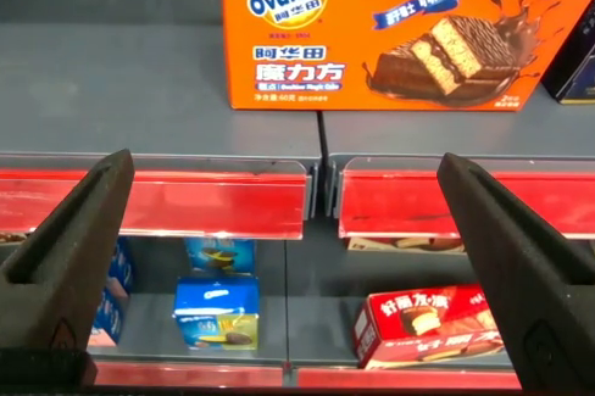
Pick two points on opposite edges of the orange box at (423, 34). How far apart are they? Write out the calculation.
True size ≈ 17.0 cm
Opposite edges: (224, 34), (568, 34)
Size in the image = 568 − 224 = 344 px
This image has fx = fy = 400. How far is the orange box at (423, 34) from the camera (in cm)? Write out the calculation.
Depth = focal length × true size ÷ size in the image = 400 × 17.0 ÷ 344 = 19.8 cm
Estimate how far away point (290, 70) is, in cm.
21.5
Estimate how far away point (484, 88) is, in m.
0.221
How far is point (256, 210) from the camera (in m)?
0.219
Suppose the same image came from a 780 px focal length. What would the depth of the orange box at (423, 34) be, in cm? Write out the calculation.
Depth = focal length × true size ÷ size in the image = 780 × 17.0 ÷ 344 = 38.5 cm
